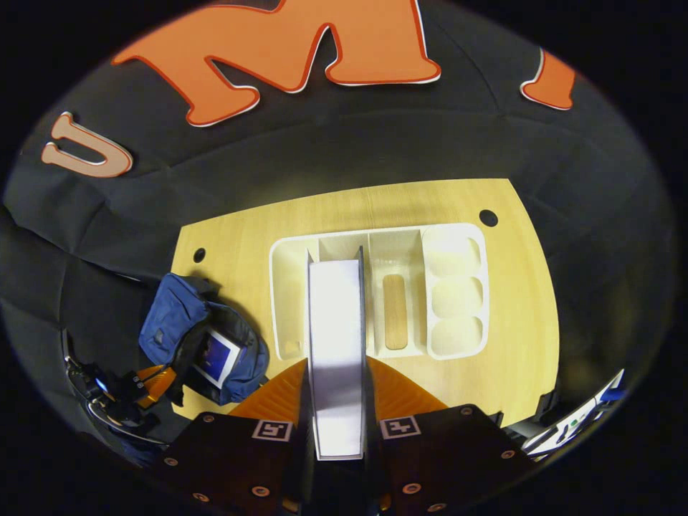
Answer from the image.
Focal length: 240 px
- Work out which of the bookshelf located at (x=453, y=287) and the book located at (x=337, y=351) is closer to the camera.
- The book
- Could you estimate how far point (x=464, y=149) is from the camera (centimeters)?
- Approximately 38.2 cm
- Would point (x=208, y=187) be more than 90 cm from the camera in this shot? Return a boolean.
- False
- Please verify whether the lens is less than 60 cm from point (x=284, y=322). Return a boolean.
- True
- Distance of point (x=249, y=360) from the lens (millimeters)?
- Approximately 446 mm
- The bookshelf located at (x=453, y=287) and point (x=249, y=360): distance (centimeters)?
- Approximately 45.9 cm
